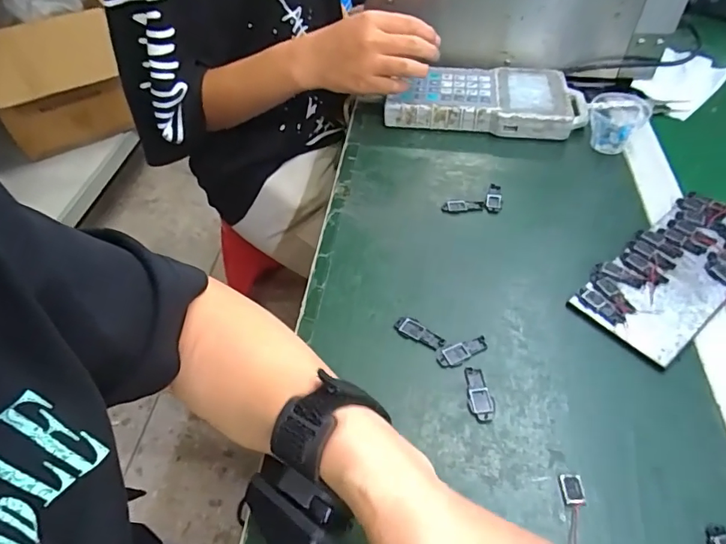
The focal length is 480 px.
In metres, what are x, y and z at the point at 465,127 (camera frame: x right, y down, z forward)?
(0.115, -0.161, 0.534)

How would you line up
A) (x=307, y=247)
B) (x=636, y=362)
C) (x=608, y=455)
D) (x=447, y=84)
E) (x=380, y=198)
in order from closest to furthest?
(x=608, y=455), (x=636, y=362), (x=380, y=198), (x=447, y=84), (x=307, y=247)

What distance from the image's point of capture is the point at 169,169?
5.089 ft

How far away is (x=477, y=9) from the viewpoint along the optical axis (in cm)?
55.2

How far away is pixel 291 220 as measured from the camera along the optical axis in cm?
73.2

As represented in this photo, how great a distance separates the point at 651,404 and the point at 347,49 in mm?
409

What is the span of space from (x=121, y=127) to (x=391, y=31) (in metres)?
1.113

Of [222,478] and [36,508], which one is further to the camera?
[222,478]

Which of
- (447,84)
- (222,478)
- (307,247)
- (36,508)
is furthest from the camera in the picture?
(222,478)

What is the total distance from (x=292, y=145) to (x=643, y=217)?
0.487m

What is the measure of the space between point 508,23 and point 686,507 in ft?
1.671

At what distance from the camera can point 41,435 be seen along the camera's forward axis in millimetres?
245

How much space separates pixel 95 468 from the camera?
0.270 m

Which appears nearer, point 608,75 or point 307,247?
point 608,75

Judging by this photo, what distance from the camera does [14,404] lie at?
229mm

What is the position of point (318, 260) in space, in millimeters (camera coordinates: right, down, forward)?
(-38, -10, 424)

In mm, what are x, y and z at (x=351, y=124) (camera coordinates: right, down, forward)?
(-13, -172, 565)

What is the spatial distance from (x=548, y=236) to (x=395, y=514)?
303mm

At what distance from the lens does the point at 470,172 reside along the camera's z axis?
0.490 metres

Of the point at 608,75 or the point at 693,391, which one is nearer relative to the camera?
the point at 693,391

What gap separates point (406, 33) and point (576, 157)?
22.0 centimetres

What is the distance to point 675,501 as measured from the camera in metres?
0.287

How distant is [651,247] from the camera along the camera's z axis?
0.405 meters
